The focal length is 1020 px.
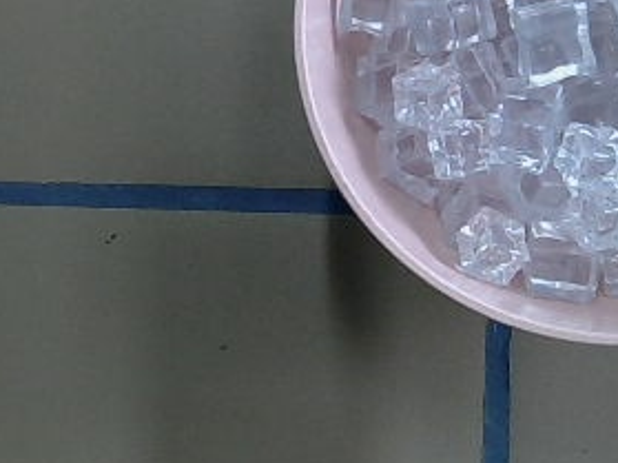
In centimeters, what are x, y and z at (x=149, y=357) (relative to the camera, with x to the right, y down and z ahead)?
(-6.5, 5.2, 42.5)

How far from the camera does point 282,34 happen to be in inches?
16.83

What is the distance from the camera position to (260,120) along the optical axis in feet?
1.397

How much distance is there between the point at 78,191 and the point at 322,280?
0.360ft

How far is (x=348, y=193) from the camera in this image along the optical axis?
326 mm

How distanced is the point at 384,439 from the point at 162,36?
0.191 m

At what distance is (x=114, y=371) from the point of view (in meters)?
0.427

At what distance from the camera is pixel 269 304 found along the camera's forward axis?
420 millimetres

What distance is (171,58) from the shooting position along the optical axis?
432 millimetres

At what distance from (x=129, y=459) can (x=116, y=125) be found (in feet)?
0.453

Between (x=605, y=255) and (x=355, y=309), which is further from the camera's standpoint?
(x=355, y=309)

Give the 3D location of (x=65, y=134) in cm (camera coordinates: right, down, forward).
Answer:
(-10.3, -4.1, 43.6)

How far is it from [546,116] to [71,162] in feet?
0.660

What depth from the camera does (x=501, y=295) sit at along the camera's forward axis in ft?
1.112

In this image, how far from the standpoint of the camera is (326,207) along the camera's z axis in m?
0.421

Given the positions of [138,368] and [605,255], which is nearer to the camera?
[605,255]

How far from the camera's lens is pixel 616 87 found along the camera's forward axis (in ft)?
1.128

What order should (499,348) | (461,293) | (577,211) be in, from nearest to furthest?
1. (461,293)
2. (577,211)
3. (499,348)

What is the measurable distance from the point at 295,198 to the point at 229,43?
0.235 ft

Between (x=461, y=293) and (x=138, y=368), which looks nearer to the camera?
(x=461, y=293)

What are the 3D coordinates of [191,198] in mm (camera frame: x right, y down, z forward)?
(-49, -14, 427)

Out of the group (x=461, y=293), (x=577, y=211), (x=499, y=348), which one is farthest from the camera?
(x=499, y=348)
